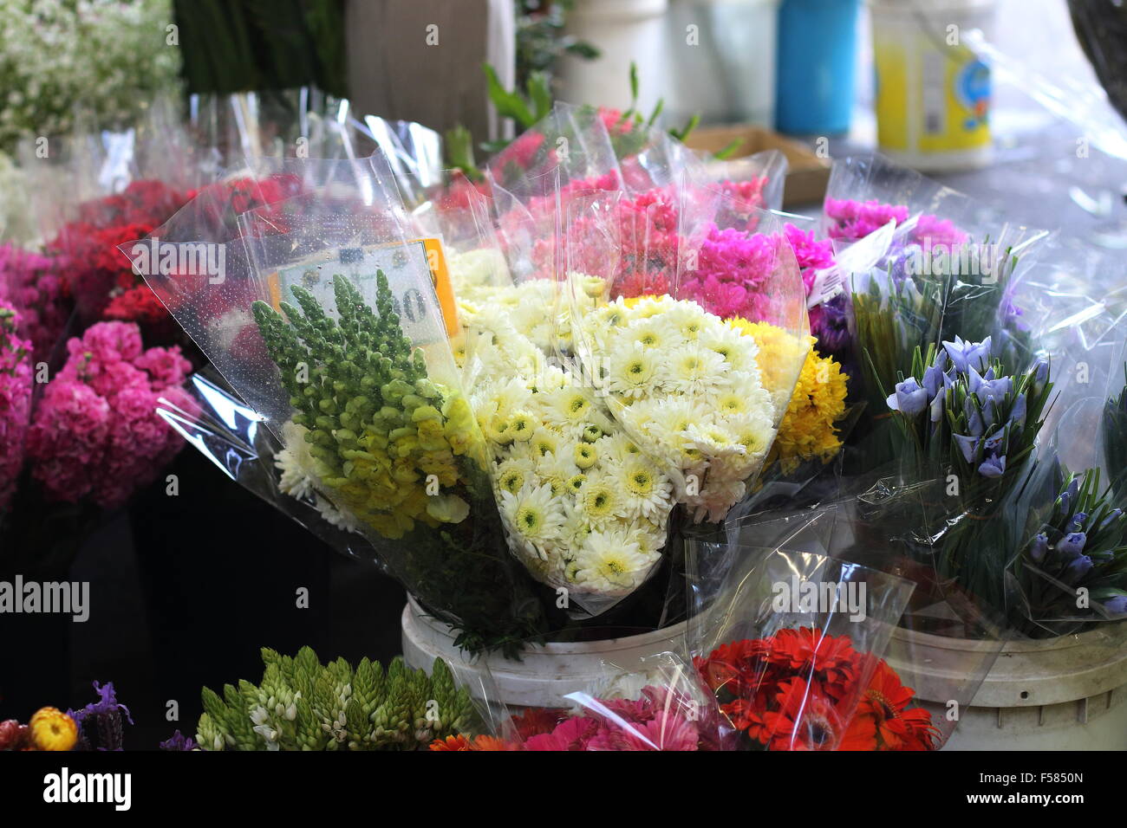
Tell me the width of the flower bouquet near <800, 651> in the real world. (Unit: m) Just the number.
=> 0.25
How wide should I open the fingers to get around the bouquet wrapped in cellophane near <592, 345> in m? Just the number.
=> 0.29
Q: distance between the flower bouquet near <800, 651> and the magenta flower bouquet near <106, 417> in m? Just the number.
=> 0.83
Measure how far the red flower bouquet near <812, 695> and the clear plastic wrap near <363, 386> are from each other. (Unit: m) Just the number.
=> 0.44
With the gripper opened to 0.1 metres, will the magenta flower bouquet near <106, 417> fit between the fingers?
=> No
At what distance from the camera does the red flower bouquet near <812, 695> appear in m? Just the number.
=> 1.38
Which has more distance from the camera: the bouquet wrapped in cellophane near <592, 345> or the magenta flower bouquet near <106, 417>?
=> magenta flower bouquet
